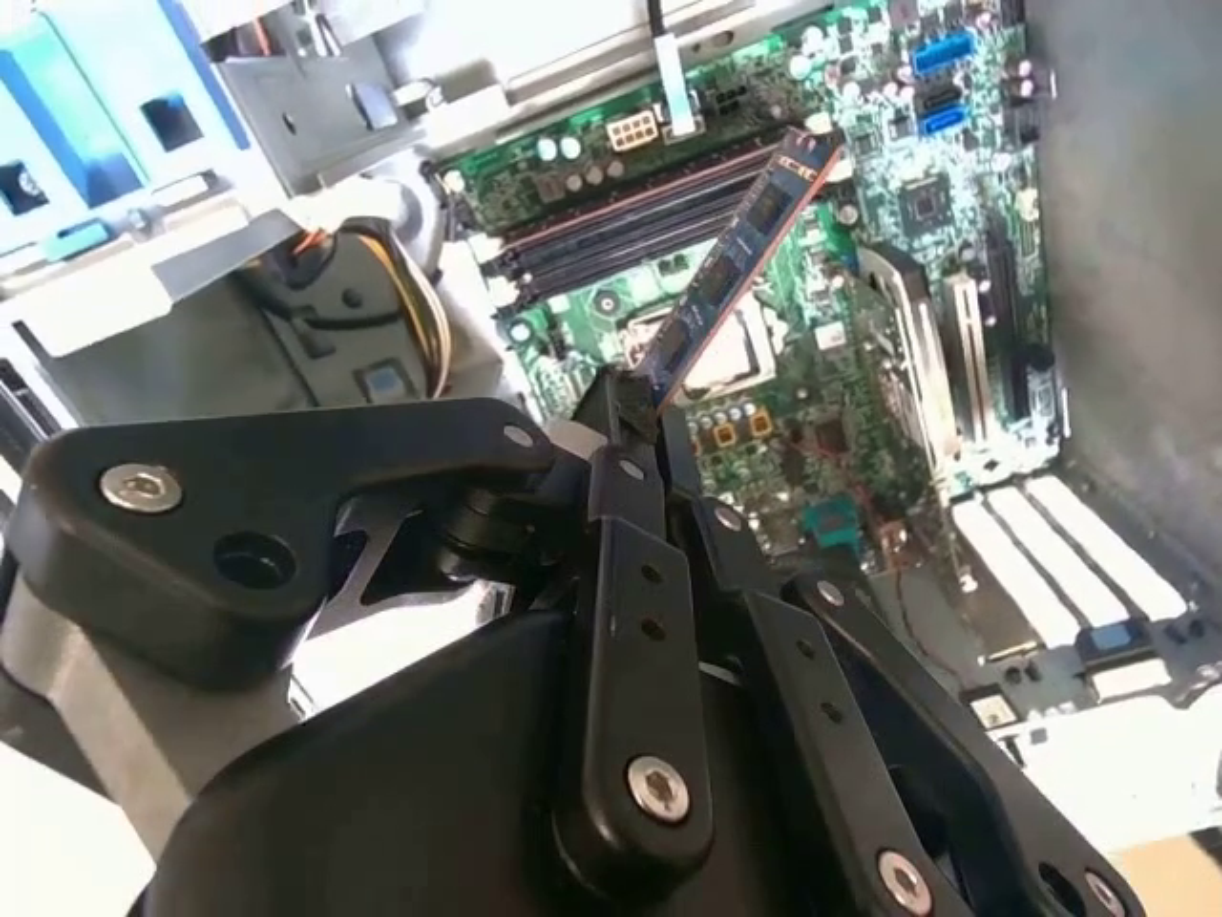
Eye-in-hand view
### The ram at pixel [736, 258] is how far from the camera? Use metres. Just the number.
0.151

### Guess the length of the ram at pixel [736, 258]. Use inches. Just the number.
2.3

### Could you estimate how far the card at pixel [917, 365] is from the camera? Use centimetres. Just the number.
29.2

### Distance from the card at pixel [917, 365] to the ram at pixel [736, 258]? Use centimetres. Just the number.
17.0

